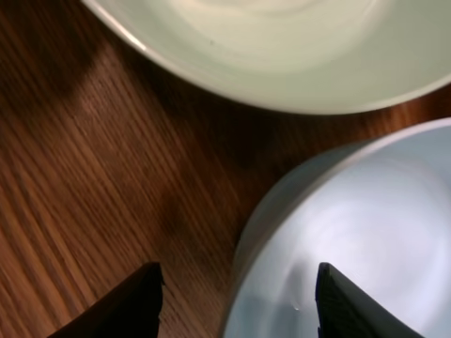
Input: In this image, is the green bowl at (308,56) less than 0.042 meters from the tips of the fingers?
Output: no
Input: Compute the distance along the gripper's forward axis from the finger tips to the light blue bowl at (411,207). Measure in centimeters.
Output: approx. 2.7 centimeters
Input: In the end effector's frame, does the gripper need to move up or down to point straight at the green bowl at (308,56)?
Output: up
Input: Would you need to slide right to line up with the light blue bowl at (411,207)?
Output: yes
